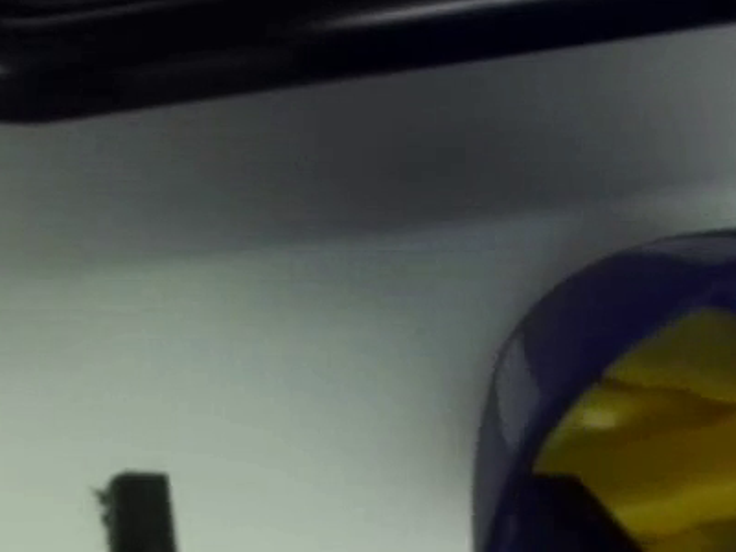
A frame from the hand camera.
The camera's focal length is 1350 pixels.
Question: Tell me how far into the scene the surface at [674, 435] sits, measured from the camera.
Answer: ~8.1 in

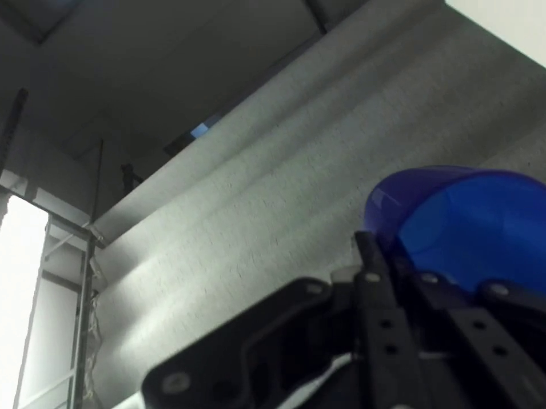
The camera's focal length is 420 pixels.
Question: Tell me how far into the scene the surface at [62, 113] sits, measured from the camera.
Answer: ~125.3 in

